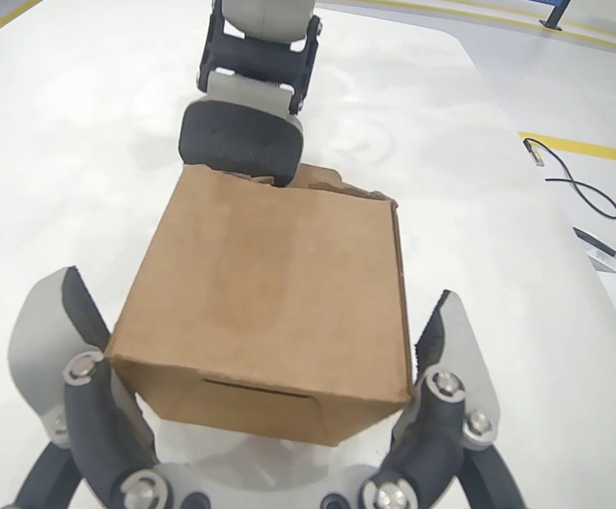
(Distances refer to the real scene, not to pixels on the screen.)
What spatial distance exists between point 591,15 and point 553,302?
381.1 cm

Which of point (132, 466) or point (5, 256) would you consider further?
point (5, 256)

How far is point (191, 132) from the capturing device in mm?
150

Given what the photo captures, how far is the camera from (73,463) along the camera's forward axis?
0.07 m

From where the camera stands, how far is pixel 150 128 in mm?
267

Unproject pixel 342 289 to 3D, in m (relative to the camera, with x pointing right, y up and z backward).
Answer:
(0.010, -0.010, -0.098)

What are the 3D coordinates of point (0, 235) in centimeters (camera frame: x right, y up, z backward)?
(-19.0, 1.3, -17.8)

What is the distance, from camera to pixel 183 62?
343 millimetres

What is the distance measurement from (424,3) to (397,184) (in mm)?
3048

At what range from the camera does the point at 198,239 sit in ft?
0.33

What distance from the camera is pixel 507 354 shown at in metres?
0.19

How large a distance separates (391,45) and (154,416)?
1.648 feet

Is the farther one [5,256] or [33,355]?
[5,256]

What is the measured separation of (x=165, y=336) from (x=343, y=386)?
4.7 cm

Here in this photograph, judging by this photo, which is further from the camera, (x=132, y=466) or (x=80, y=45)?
(x=80, y=45)

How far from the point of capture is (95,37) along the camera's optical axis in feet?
1.17

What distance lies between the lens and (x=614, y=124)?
1.79 metres

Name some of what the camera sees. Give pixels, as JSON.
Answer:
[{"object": "black cable", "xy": [585, 186]}]
